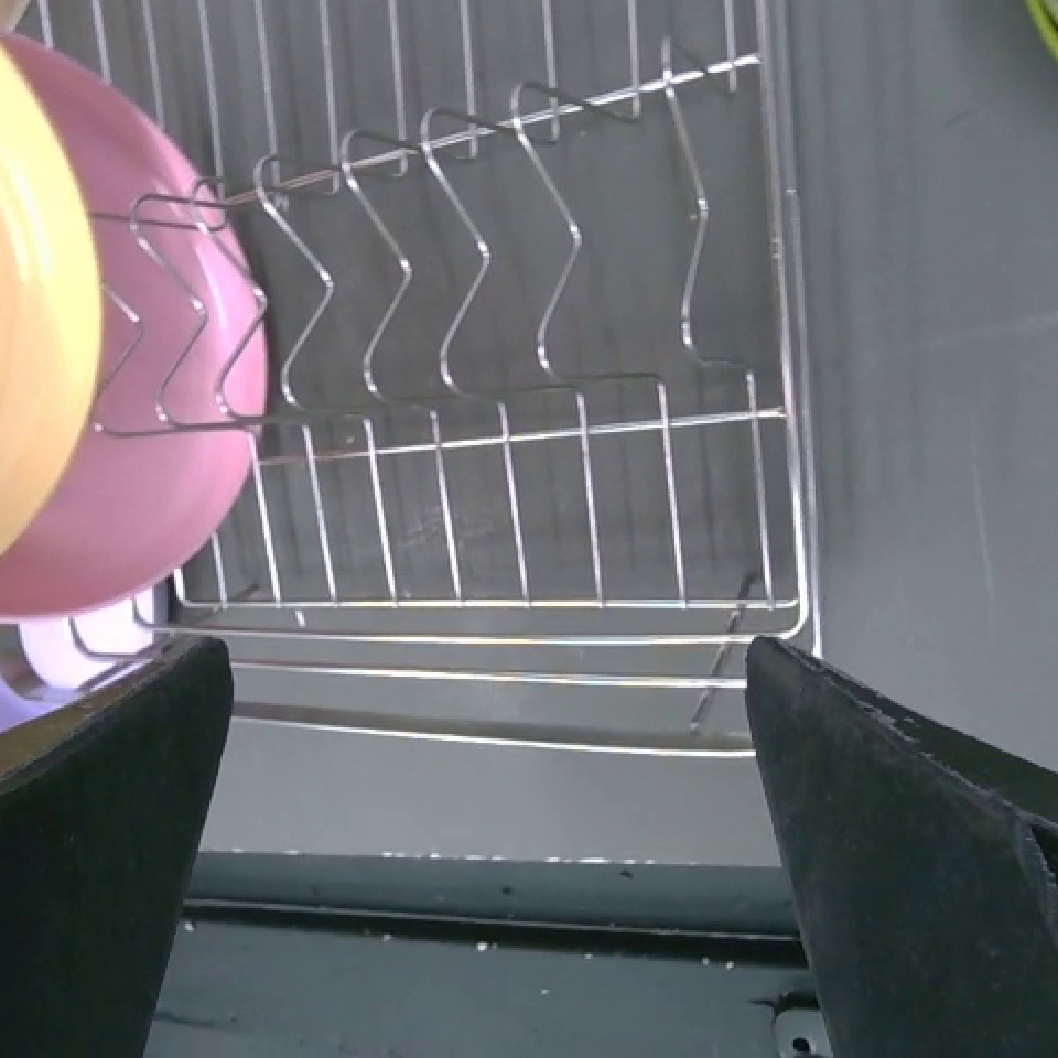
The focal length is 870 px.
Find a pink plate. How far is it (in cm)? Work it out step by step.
Location: (135, 508)
Edge pixels: (90, 606), (147, 118)
Size in pixels = √((147 − 90)² + (606 − 118)²) = 491 px
True size ≈ 18.8 cm
Distance from the camera = focal length × true size ÷ size in pixels = 870 × 18.8 ÷ 491 = 33.3 cm
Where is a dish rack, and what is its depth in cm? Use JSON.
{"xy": [521, 523], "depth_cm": 34.9}
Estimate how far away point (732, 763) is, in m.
0.328
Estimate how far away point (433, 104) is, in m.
0.338
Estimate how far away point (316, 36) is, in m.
0.355
